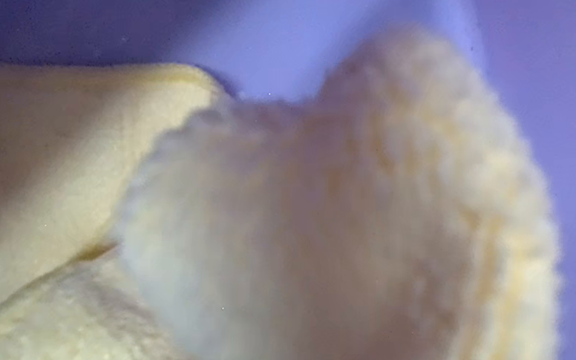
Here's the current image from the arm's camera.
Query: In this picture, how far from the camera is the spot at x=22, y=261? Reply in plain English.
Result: 0.150 m, roughly.
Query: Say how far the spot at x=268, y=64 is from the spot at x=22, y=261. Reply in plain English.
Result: About 0.084 m.
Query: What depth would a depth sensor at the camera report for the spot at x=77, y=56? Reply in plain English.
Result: 0.155 m from the camera.
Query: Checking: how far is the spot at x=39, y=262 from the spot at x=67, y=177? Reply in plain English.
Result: They're about 0.021 m apart.
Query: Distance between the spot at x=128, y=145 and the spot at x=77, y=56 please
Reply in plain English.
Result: My estimate is 0.028 m.
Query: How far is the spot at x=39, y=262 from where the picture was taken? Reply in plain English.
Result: Roughly 0.151 m.
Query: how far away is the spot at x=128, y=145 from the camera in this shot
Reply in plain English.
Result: About 0.152 m.
